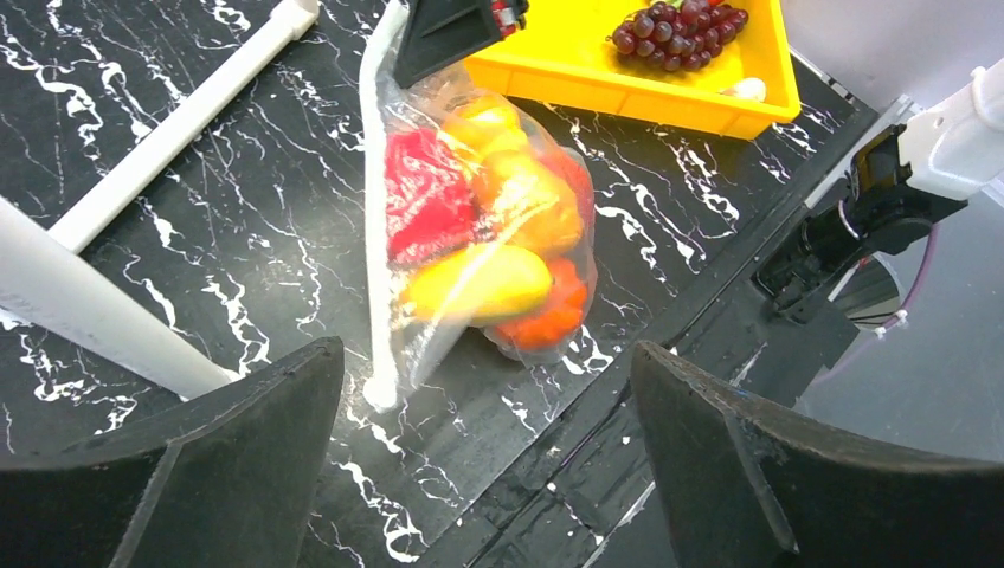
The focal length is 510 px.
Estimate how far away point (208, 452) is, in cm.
7.9
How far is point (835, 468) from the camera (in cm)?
6.1
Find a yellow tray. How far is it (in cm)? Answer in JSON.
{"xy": [552, 65], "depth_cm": 49.6}
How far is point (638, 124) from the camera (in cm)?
57.3
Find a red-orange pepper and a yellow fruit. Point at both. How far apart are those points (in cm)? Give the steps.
Red-orange pepper: pixel (534, 331), depth ≈ 38.9 cm
Yellow fruit: pixel (486, 284), depth ≈ 33.9 cm
Gap in the image plane ≈ 5.1 cm
Depth gap = 38.9 - 33.9 = 5.0 cm
Distance = sqrt(gap in the image plane^2 + depth gap^2) = sqrt(5.1^2 + 5.0^2) = 7.1 cm
